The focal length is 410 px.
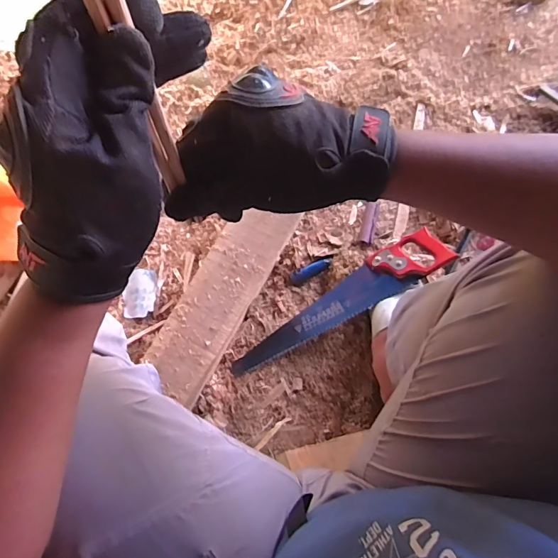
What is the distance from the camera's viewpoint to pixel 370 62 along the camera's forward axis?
98.3 centimetres

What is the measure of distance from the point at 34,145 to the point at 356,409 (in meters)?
0.711

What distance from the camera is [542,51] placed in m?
0.994

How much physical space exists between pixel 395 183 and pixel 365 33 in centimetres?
92.1

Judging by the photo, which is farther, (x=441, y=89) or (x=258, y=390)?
(x=441, y=89)

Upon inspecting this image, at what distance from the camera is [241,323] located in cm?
79.0

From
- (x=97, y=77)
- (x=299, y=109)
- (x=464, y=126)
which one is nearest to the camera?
(x=97, y=77)

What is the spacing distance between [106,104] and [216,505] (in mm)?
342

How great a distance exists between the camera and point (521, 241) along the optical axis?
0.942ft

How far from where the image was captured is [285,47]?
100.7 cm

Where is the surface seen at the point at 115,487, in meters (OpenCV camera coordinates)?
(-0.125, 0.159, 0.316)

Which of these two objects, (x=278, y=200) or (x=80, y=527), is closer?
(x=278, y=200)

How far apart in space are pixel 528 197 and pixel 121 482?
0.355m

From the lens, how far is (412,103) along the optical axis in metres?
0.937

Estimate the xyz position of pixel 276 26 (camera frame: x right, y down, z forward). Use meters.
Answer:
(-0.006, -0.616, 1.009)

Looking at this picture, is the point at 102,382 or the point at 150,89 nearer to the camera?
the point at 150,89

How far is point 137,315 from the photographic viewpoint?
2.751 feet

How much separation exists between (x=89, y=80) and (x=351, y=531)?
0.386 m

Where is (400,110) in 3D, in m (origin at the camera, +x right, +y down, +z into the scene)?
(0.277, -0.383, 0.939)

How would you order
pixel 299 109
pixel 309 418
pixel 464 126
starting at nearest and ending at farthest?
pixel 299 109, pixel 309 418, pixel 464 126

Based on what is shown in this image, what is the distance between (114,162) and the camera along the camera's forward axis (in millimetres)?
202

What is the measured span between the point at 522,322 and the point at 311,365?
52.0 centimetres

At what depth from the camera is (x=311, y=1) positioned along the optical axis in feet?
3.333
